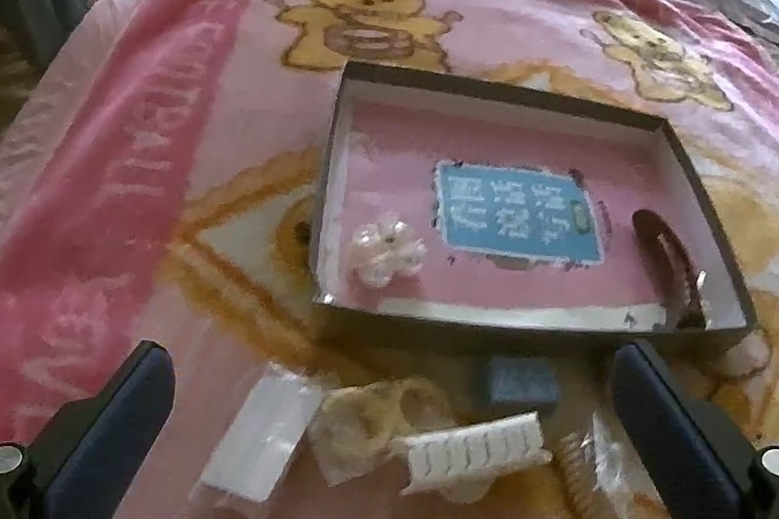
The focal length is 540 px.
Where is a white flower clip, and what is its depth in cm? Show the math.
Position in the image: (386, 250)
Endpoints: (348, 267), (419, 239)
Apparent size = sqrt((419 - 348)^2 + (267 - 239)^2) = 76 px
Actual size ≈ 4.5 cm
Depth = focal length * actual size / apparent size = 540 * 4.5 / 76 = 32.0 cm
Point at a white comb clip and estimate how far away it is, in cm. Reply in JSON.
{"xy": [474, 446], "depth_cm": 23.0}
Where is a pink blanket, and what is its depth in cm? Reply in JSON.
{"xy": [111, 213], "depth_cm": 33.1}
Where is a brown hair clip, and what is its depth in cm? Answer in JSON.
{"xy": [671, 261], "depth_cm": 34.9}
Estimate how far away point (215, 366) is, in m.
0.274
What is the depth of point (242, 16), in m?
0.510
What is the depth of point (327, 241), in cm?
33.4
